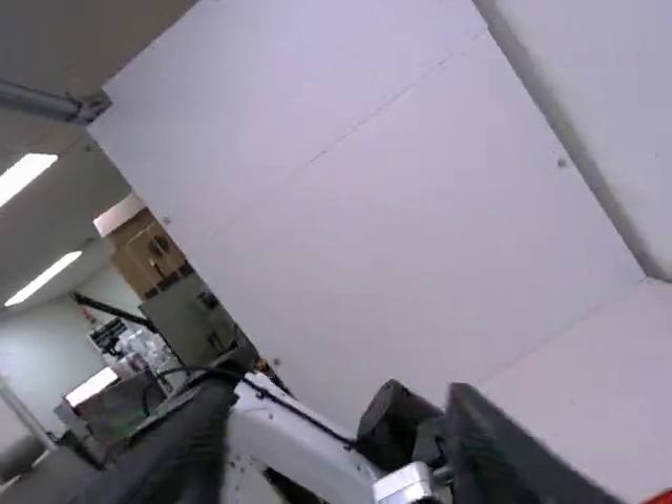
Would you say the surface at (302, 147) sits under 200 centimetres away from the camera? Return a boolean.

True

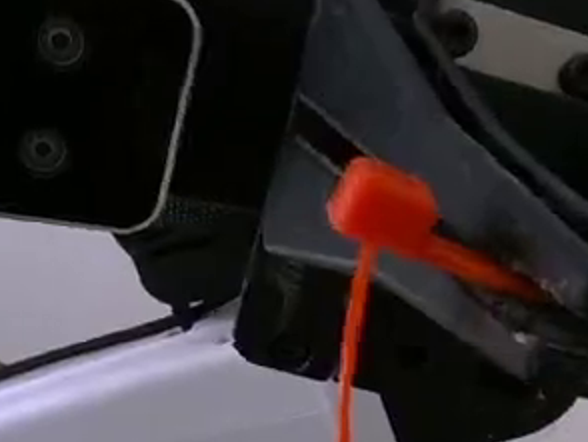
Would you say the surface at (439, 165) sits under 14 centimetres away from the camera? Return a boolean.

True

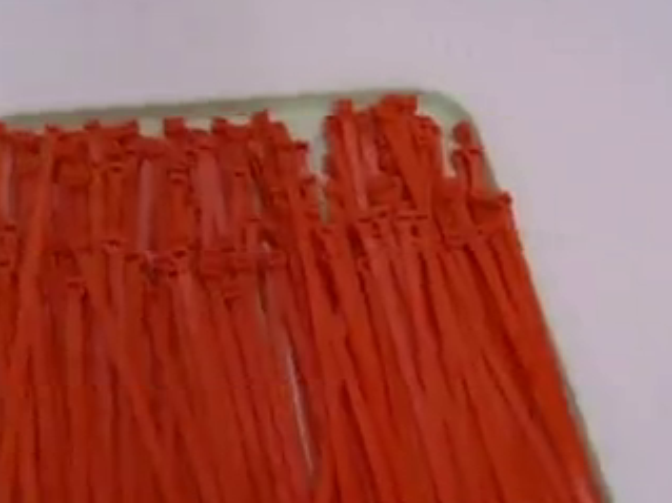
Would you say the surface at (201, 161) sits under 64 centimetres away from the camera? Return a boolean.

True

